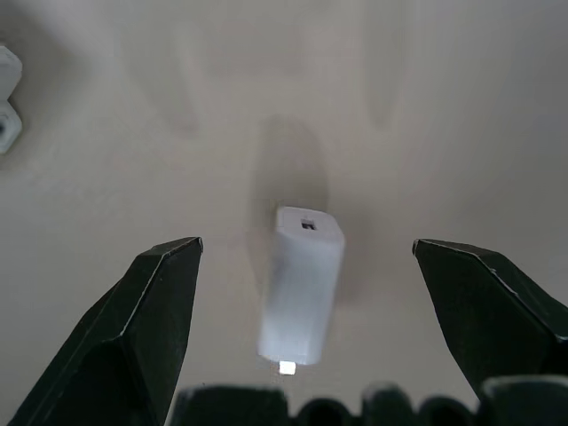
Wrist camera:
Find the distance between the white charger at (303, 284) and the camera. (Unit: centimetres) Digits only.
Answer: 12
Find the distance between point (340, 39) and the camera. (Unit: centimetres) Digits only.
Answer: 13
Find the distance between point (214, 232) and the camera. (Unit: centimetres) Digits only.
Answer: 15
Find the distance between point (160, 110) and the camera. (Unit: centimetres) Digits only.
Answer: 14
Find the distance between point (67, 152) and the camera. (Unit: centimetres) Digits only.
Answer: 14
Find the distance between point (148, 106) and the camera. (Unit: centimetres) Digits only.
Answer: 14
